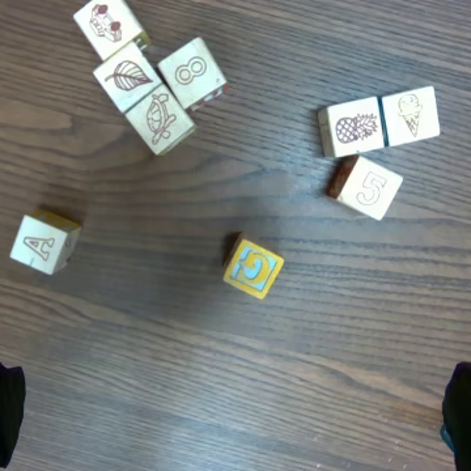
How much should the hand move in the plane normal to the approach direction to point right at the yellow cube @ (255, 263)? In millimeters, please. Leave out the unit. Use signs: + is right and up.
(24, -59)
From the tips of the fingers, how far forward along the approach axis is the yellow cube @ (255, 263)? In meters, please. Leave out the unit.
0.16
